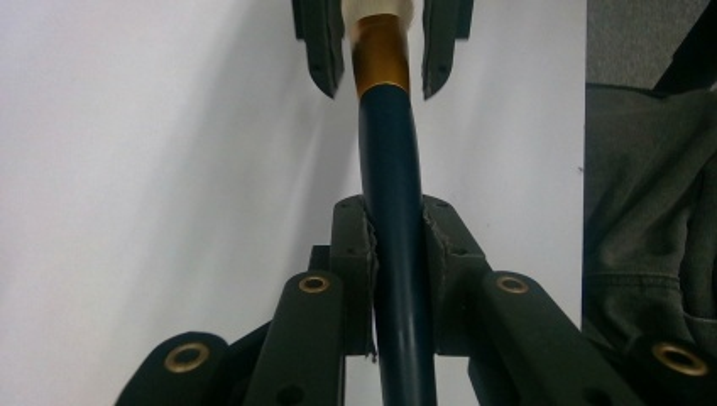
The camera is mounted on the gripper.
**Question:** Length of the straight line joining the dark blue handle located at x=398, y=254 and point x=146, y=344, in inches? Leave out the unit.
**Answer:** 5.9

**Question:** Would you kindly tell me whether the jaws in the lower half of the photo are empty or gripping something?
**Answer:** Gripping something

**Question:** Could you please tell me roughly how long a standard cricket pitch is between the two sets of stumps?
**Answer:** A standard cricket pitch is about 20 metres (22 yards) long between the stumps.

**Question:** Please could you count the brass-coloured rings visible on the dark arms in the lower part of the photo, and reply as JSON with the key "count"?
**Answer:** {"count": 4}

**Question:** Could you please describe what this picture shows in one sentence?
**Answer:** Dark gripper jaws hold a dark blue handle with a shiny copper-coloured band and a pale tip over a white surface, with grey-green fabric visible at the right.

**Question:** Please determine whether point x=119, y=290 is closer to the camera than the dark blue handle located at x=398, y=254. True or false?
**Answer:** False

